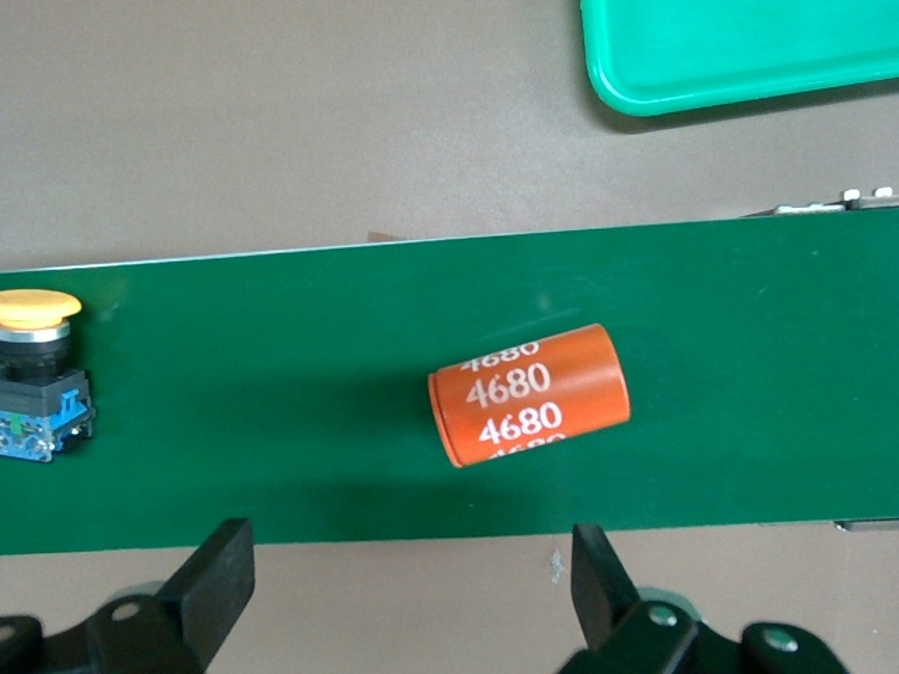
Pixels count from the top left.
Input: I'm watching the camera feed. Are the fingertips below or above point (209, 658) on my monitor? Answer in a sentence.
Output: In the picture, the fingertips are above point (209, 658).
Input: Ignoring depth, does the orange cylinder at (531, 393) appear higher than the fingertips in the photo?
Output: Yes.
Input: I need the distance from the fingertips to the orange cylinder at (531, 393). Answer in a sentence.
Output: The gap from the gripper tips to the orange cylinder at (531, 393) is around 7.6 cm.
